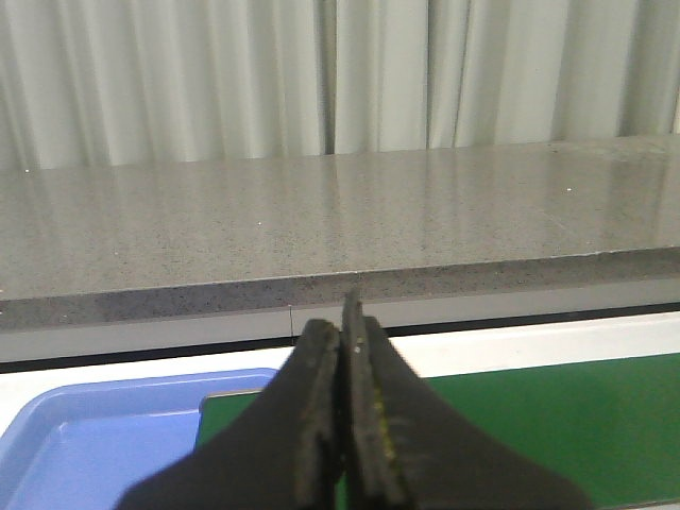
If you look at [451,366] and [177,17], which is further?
[177,17]

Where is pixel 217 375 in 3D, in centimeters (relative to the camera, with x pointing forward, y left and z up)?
(54.0, 12.7, -14.9)

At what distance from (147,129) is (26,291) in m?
0.593

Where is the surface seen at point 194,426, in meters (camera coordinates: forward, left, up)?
(0.513, 0.143, -0.191)

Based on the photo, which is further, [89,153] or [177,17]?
[89,153]

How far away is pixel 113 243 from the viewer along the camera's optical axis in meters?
0.714

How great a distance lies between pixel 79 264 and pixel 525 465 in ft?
2.261

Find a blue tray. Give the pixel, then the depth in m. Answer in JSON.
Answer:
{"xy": [97, 436], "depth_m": 0.507}

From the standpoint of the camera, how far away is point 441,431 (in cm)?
7.3

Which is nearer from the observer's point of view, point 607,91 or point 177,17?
point 177,17

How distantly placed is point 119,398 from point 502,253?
1.486ft

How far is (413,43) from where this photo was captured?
1.044 m

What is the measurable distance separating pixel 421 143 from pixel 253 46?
40.2 cm

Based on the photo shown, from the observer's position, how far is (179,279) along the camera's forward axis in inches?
23.75

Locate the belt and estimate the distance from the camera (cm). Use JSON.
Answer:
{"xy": [510, 426], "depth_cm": 40.6}

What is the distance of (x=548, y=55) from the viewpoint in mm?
1090

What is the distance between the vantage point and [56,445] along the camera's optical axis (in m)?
0.497

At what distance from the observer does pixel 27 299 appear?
22.79 inches

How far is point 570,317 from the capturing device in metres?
0.669
